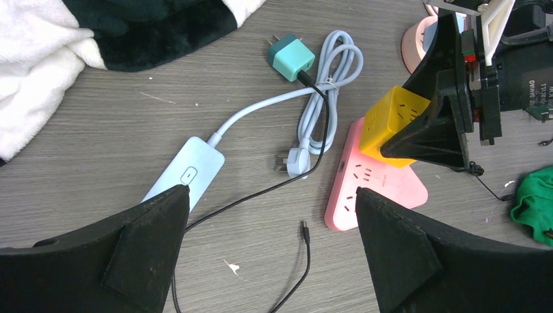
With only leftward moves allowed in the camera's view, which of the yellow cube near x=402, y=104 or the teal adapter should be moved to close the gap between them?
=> the yellow cube
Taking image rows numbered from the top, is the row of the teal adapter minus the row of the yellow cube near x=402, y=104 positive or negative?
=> negative
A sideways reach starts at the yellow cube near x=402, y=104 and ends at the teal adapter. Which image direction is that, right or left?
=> left
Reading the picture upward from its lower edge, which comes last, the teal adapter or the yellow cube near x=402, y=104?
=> the teal adapter
